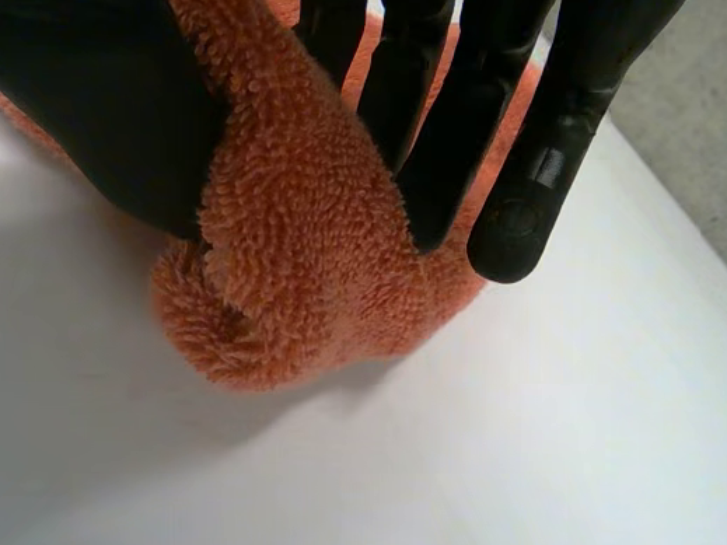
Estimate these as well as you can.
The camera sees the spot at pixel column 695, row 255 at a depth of 51 centimeters.
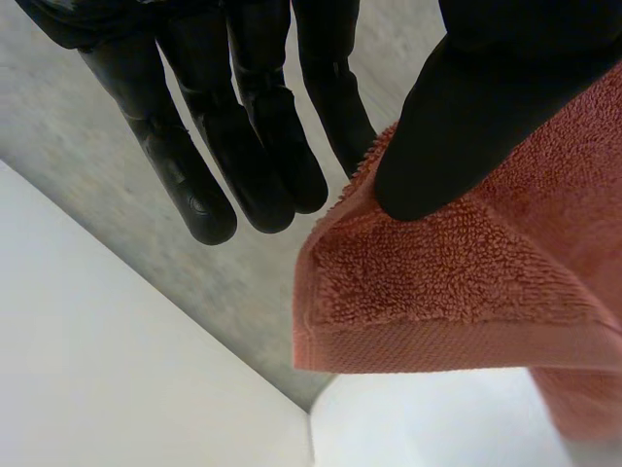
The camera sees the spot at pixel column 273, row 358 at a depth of 79 centimeters.
